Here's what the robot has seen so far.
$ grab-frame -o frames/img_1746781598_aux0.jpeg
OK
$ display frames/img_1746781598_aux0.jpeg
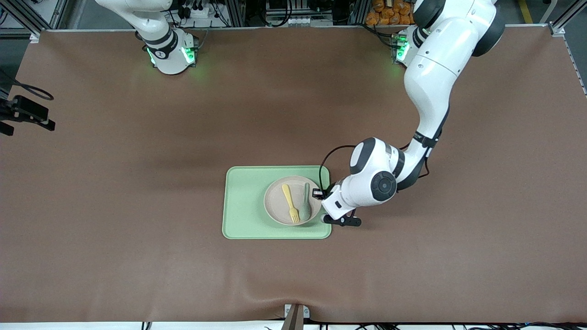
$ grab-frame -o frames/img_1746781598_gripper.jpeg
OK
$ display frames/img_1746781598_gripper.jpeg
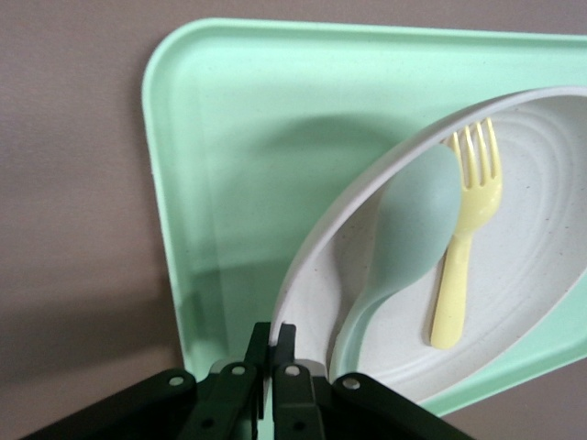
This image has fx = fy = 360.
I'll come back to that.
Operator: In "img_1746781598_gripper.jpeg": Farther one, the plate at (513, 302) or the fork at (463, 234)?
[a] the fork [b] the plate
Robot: [b]
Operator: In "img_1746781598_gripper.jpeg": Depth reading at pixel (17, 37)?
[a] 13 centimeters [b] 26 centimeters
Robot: [a]
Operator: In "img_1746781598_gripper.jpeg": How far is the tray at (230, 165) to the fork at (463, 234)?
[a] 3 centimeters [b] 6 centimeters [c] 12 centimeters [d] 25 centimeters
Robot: [c]
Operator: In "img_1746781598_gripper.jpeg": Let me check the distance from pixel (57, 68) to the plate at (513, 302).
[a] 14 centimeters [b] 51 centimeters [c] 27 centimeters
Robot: [c]
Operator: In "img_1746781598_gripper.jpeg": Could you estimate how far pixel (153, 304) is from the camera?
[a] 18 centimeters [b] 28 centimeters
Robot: [a]
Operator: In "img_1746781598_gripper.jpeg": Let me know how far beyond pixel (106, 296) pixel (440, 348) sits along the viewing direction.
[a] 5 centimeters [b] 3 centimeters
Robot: [a]
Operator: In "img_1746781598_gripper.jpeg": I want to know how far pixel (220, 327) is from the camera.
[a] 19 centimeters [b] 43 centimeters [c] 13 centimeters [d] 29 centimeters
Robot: [a]
